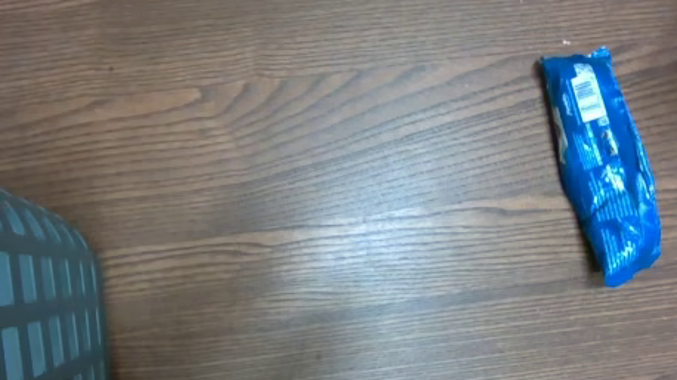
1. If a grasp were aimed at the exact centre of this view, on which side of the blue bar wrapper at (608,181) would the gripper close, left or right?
Left
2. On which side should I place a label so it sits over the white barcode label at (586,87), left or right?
Right
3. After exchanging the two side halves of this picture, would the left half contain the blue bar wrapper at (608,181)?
Yes
